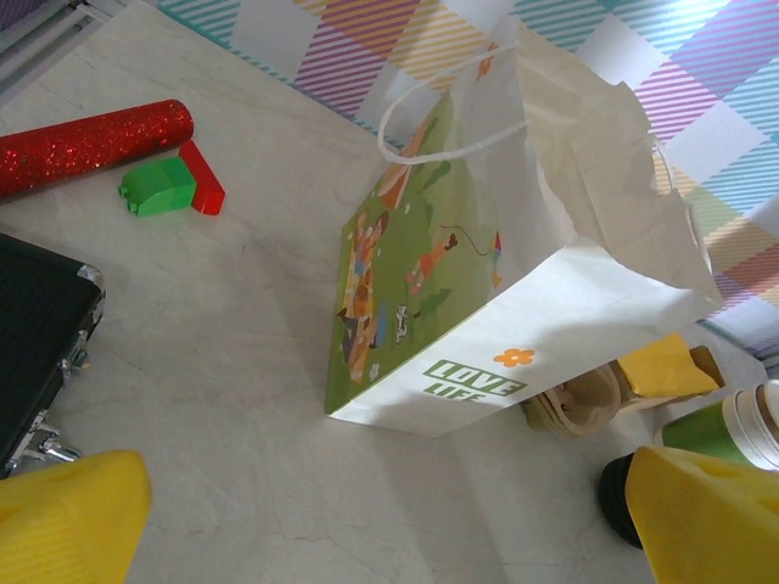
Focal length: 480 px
Please work out how wide the green block located at column 158, row 187 is. Tell me briefly.
Answer: About 4.2 centimetres.
Let me know the length of the green block located at column 158, row 187. Tell me briefly.
Answer: Maybe 6.0 centimetres.
Which lies at a shorter distance from the camera: the black case located at column 52, row 295 or the green block located at column 158, row 187? Answer in a sentence.
Answer: That's the black case.
